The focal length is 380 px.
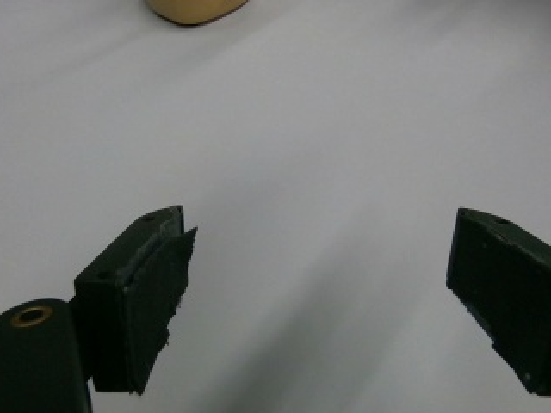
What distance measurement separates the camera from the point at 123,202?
0.186 meters

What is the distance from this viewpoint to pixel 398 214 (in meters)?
0.193

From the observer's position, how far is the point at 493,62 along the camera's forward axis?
264mm

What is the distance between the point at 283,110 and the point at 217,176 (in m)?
0.061

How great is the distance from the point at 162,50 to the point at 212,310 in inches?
6.91

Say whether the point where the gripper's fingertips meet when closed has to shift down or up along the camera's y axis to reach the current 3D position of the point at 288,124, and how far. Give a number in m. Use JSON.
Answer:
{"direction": "up", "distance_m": 0.056}

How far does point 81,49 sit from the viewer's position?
0.241 metres

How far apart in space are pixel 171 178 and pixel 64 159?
2.23 inches

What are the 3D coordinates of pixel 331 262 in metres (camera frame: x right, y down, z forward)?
(0.027, 0.026, 0.176)

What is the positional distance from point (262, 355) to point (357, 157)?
0.386 feet

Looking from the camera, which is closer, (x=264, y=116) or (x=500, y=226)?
(x=500, y=226)

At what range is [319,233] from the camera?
7.24 inches

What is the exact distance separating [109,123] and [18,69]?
7.4cm

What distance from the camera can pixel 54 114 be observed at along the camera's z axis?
0.696 feet

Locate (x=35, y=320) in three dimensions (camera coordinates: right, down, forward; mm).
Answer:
(-42, 20, 66)

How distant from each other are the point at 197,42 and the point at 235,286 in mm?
173

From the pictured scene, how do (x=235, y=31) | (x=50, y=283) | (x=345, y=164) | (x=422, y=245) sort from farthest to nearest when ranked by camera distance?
(x=235, y=31), (x=345, y=164), (x=422, y=245), (x=50, y=283)

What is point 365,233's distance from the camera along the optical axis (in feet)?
0.608

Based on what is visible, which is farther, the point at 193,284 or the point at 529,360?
the point at 193,284

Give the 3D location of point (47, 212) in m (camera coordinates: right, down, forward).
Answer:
(-0.108, 0.003, 0.180)

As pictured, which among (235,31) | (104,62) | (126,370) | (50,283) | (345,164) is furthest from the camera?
(235,31)

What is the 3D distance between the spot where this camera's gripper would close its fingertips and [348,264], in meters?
0.070

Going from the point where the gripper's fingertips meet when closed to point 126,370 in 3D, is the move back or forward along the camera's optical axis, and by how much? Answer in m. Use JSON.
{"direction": "back", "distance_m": 0.044}

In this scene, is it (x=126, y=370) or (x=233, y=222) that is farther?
(x=233, y=222)

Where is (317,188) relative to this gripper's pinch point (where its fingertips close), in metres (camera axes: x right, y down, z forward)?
(0.010, -0.017, 0.084)

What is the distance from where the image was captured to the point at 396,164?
21.0cm

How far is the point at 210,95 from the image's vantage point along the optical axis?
22.8cm
